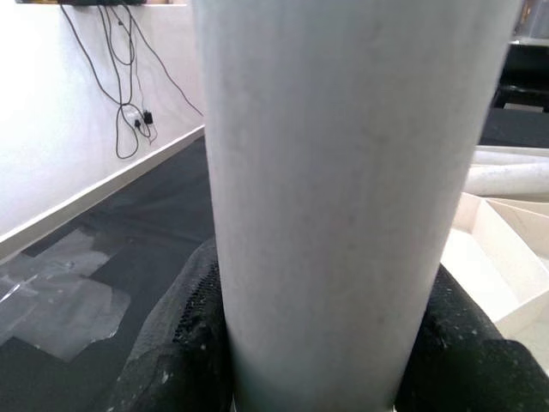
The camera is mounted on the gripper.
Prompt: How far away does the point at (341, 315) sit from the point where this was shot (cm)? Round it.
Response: Roughly 5 cm from the viewpoint.

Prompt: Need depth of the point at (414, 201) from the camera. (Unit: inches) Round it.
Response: 2 in or so.

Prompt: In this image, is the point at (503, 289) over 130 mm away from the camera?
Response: yep

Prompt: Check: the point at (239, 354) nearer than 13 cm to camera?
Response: yep

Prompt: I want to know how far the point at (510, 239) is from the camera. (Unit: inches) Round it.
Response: It's 11 in away.

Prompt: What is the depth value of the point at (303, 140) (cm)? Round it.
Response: Looks like 4 cm.

